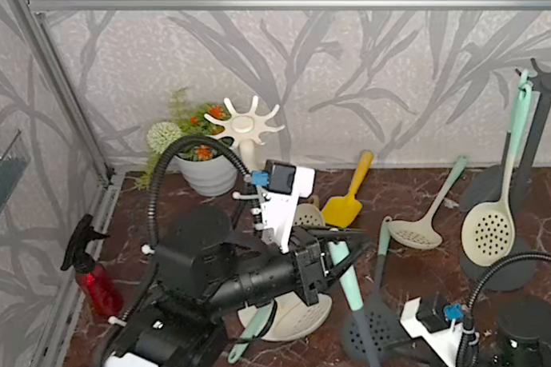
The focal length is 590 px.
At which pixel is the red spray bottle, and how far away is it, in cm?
(92, 275), 94.6 cm
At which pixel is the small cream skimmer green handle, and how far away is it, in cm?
(421, 233), 110.9 cm
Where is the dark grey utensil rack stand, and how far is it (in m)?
(513, 270), 0.628 m
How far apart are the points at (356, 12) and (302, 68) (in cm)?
15.0
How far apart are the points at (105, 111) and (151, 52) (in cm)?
18.0
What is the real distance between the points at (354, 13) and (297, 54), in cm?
13.3
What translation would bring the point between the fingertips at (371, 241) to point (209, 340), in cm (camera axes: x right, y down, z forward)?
-15.4, 8.9, -11.4
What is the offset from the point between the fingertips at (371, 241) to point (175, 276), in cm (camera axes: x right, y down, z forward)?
-18.0, 2.7, -13.1
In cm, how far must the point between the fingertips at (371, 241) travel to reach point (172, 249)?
22.9
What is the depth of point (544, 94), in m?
0.78
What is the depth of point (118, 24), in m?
1.01
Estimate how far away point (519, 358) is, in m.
0.59
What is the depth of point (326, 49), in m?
1.06
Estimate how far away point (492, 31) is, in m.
1.04
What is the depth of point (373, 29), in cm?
103.0
